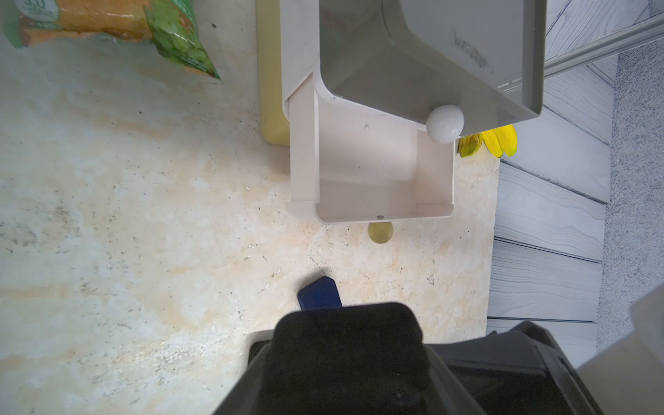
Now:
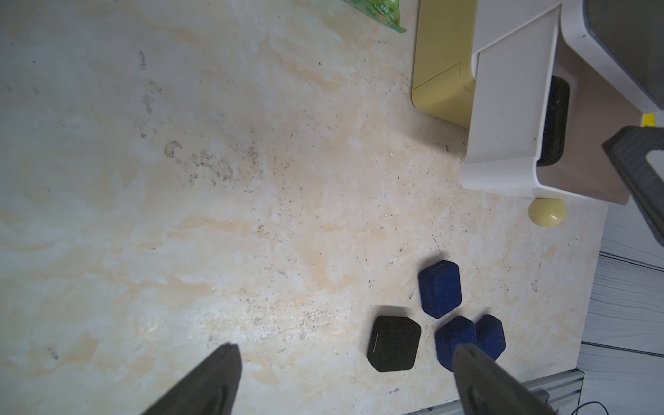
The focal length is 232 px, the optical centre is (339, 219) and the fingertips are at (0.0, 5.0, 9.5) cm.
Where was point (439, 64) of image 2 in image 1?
[273, 102]
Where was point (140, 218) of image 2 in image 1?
out of view
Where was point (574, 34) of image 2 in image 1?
[327, 96]
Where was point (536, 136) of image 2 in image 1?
[314, 182]
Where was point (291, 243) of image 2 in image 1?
[130, 294]
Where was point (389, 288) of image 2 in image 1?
[265, 314]
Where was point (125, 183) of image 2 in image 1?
out of view
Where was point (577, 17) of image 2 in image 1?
[321, 85]
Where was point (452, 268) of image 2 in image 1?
[327, 284]
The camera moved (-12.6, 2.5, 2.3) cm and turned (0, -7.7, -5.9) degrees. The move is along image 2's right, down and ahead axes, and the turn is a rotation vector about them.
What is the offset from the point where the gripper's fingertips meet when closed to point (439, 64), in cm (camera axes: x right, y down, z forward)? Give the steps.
In image 1: (273, 102)
Lens distortion: small
Corrected for the turn = (273, 102) rotated by (0, 7.7, 5.9) degrees = (318, 100)
Shift in x = 318 - 439 = -121 px
Pixels from centre = 318 - 339 = -21 px
Depth = (focal length · move right - pixels from centre · move ahead) / shift = (232 · (-12.6) - (-21) · 2.3) / (-121) = (-2923.2 - (-48.3)) / (-121) = -2874.9 / (-121) = 23.8 cm
Right of the camera ≈ 10.2 cm
Down from the camera ≈ -15.0 cm
From the fingertips = (right, down, depth) - fingertips = (10.2, -15.0, 23.8) - (0.0, 5.0, 9.5) = (10.2, -20.0, 14.3) cm
Between the fingers? no
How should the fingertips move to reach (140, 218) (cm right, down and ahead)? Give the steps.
In image 1: out of view, so can't triangulate
Estimated depth ≈ 16.6 cm
Right of the camera = (x - centre x) · depth / focal length = (140 - 339) · 16.6 / 232 = -14.2 cm
Down from the camera = (y - centre y) · depth / focal length = (218 - 219) · 16.6 / 232 = -0.1 cm
From the fingertips = (right, down, depth) - fingertips = (-14.2, -0.1, 16.6) - (0.0, 5.0, 9.5) = (-14.2, -5.1, 7.1) cm
Between the fingers? no
